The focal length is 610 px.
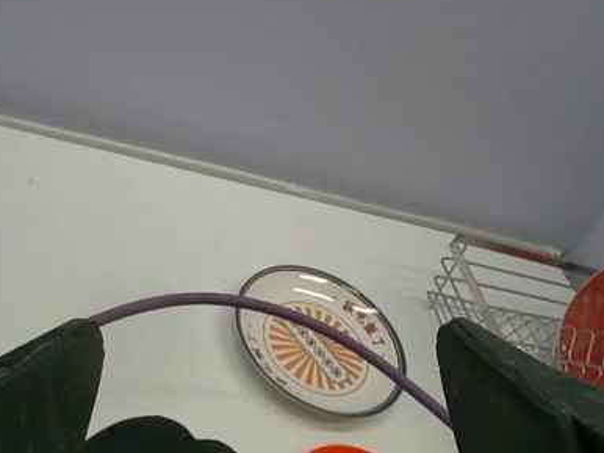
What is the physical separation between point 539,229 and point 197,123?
2.073 ft

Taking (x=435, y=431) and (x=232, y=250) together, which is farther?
(x=232, y=250)

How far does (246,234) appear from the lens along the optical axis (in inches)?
29.33

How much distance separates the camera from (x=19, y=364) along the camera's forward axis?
0.358 ft

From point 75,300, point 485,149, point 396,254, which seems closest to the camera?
point 75,300

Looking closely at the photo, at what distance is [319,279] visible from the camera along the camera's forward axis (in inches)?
28.20

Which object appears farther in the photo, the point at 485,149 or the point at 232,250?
the point at 485,149

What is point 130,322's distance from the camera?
571 millimetres

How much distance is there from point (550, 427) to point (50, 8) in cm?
71.3

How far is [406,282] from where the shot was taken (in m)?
0.820

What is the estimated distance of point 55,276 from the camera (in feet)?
1.875

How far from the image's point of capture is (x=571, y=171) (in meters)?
0.997

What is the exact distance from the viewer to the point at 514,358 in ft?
0.365

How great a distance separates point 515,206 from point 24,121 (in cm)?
75.4

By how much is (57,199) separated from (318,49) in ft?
1.176

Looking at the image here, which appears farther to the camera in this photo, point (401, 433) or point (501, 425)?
point (401, 433)

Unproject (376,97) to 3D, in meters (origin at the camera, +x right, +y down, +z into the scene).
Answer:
(0.099, -0.171, 0.831)

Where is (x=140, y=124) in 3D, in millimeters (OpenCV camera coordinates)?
(-207, -129, 788)

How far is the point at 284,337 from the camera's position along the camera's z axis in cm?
63.9

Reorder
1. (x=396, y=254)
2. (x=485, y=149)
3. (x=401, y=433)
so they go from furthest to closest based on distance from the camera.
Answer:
(x=485, y=149), (x=396, y=254), (x=401, y=433)

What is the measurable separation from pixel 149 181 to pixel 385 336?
13.19 inches

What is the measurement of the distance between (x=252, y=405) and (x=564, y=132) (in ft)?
2.151

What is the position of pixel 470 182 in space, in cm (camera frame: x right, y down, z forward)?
(26.4, -6.8, 96.9)
